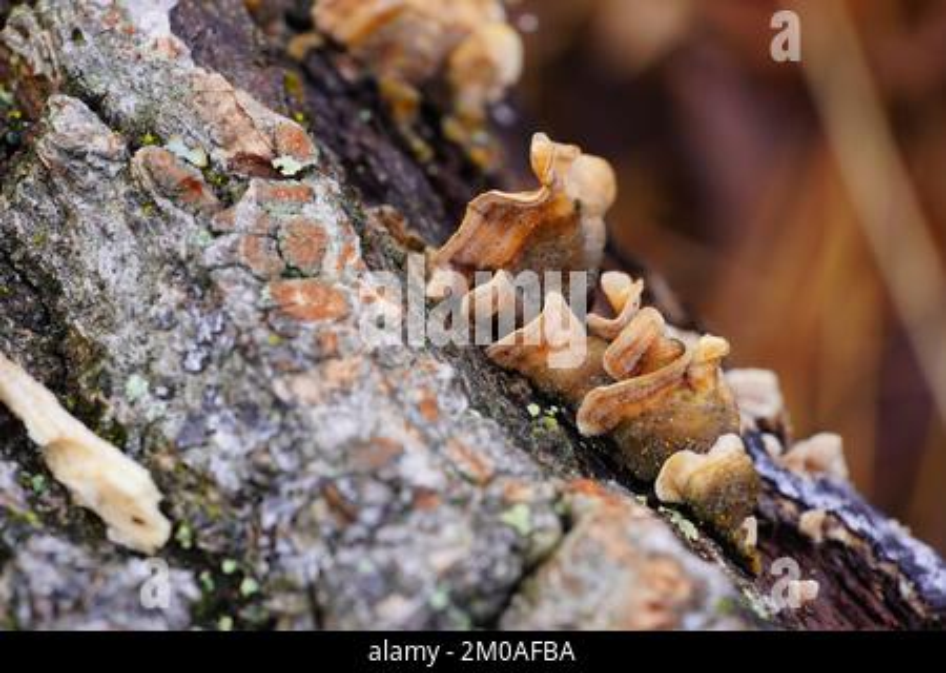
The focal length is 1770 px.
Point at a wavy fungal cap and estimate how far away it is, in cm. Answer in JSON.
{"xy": [539, 217], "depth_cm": 16.8}
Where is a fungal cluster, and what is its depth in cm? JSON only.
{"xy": [608, 341], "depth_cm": 16.2}
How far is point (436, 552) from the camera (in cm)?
13.8
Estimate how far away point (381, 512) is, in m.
0.139
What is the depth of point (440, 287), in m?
0.162
